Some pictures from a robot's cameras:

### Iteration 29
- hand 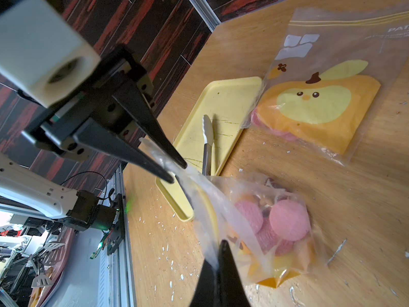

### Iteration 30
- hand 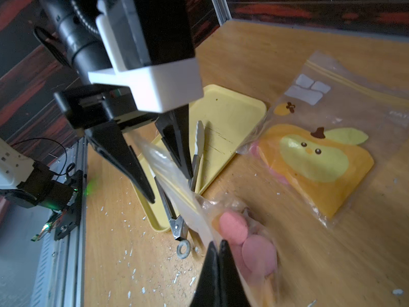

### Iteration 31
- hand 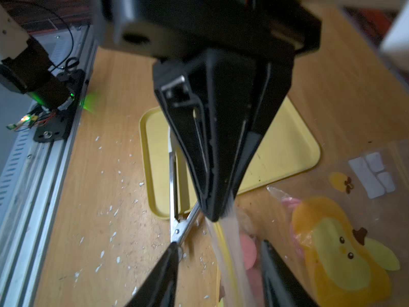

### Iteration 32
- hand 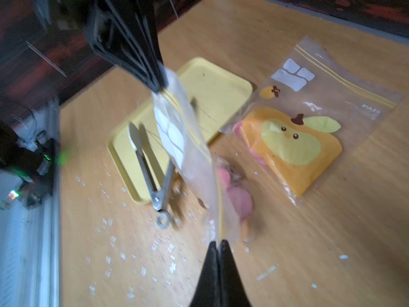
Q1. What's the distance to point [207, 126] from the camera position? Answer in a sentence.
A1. The distance from the camera to point [207, 126] comes out to 13.6 inches.

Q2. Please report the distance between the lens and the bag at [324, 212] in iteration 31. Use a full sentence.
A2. The z-distance from the camera to the bag at [324, 212] in iteration 31 is 8.6 inches.

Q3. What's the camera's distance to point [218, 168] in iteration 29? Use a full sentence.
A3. As far as I can tell, point [218, 168] in iteration 29 is 12.3 inches from the camera.

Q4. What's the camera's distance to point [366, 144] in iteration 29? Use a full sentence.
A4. From the lens, point [366, 144] in iteration 29 is about 6.8 inches away.

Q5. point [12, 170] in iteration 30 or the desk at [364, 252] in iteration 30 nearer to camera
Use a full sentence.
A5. Of the two, point [12, 170] in iteration 30 and the desk at [364, 252] in iteration 30, the one nearest the camera is the desk at [364, 252] in iteration 30.

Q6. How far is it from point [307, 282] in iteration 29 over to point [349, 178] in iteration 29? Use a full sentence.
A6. The estimated distance from point [349, 178] in iteration 29 to point [307, 282] in iteration 29 is 4.2 inches.

